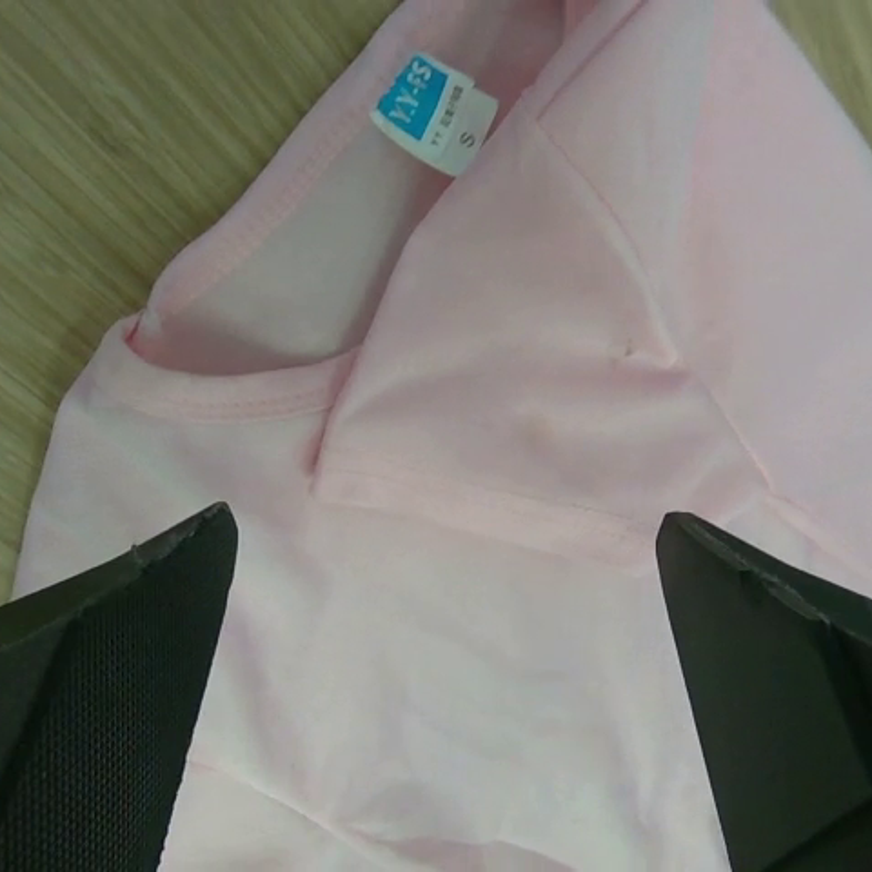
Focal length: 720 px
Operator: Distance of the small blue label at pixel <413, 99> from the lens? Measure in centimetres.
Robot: 18.8 centimetres
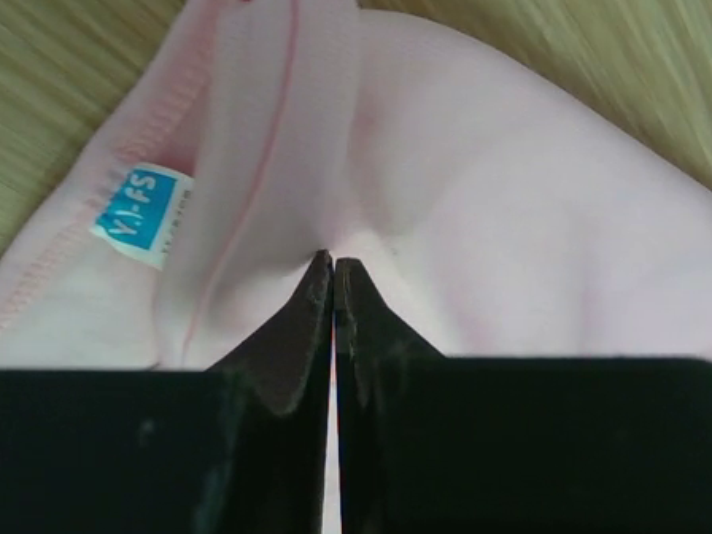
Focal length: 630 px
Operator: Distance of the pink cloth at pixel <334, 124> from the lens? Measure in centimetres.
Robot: 13.3 centimetres
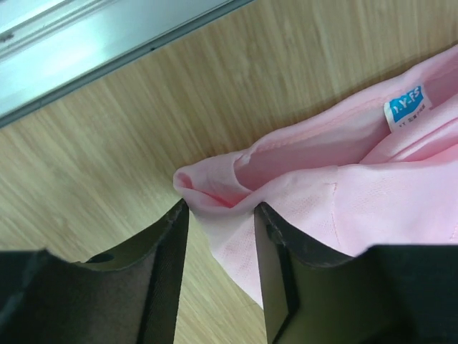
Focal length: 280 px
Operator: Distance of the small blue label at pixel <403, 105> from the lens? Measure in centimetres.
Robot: 14.6 centimetres
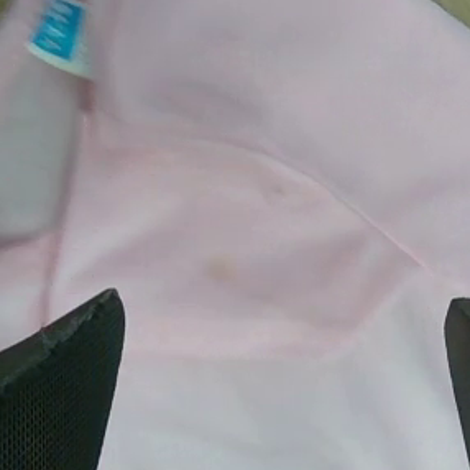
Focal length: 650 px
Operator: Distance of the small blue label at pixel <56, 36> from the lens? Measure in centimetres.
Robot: 22.7 centimetres
